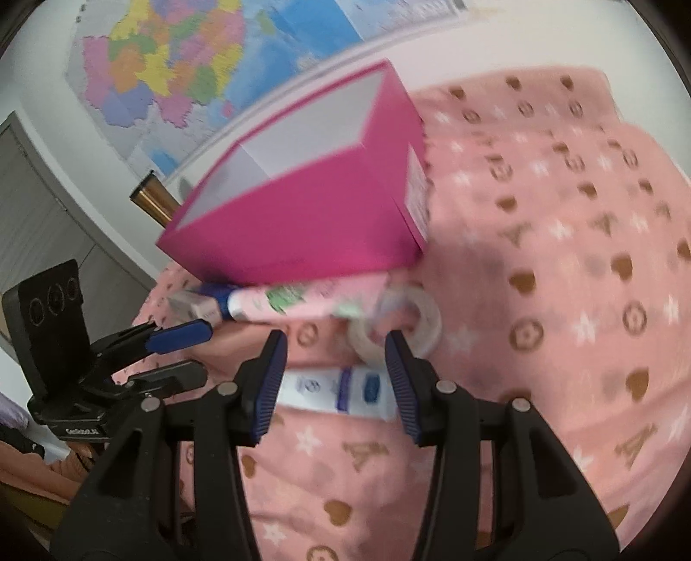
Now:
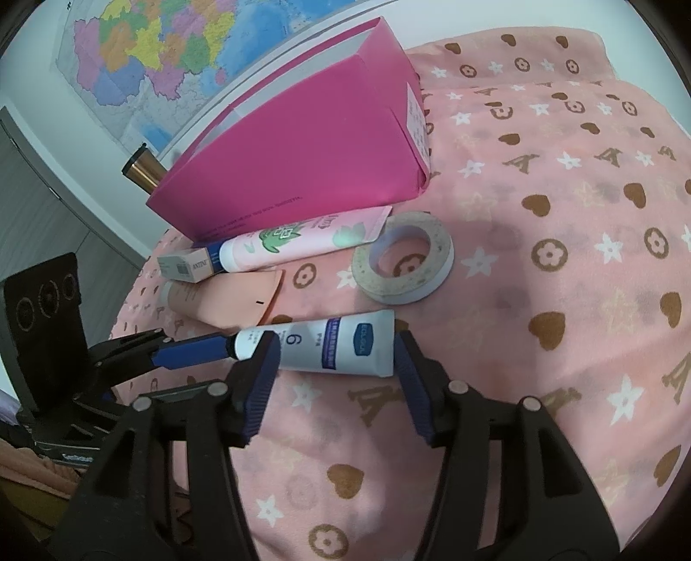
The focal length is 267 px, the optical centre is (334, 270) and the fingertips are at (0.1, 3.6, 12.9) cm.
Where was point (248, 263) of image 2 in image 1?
[256, 318]
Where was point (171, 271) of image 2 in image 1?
[182, 313]
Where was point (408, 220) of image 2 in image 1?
[402, 293]
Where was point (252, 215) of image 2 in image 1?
[259, 268]
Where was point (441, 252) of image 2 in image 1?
[430, 326]
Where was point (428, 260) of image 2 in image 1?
[418, 333]
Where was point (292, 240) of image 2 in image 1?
[297, 305]
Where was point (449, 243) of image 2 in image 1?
[438, 317]
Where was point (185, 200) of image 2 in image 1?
[195, 248]
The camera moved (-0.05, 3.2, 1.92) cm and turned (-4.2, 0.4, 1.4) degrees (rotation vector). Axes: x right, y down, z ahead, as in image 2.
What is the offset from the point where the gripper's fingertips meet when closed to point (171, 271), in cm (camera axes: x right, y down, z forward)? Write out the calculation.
Same point in image 1: (182, 313)
Lens distortion: too large to triangulate
Depth ≈ 23.8 cm
Right of the camera ≈ -16.8 cm
Down from the camera ≈ 0.0 cm
Offset = (right, down, depth) - fingertips = (-16.8, 0.0, 23.8) - (0.1, 3.6, 12.9) = (-16.9, -3.6, 10.9) cm
Between the fingers? no
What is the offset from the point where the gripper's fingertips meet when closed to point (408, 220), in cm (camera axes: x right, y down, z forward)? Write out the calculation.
Same point in image 1: (402, 293)
Lens distortion: small
Without the rotation = (402, 293) rotated by (4.2, -0.4, -1.4) degrees = (400, 272)
Shift in y = 272 - 220 = 52 px
Pixels from centre = 272 - 270 = 2 px
Depth = (focal length * move down - pixels from centre * move ahead) / shift = (267 * 3.2 - 2 * 1.92) / 52 = (854.4 - 3.84) / 52 = 850.56 / 52 = 16.4 cm
Right of the camera ≈ 4.7 cm
Down from the camera ≈ -3.2 cm
Offset = (right, down, depth) - fingertips = (4.7, -3.2, 16.4) - (0.1, 3.6, 12.9) = (4.6, -6.8, 3.5) cm
Between the fingers? no
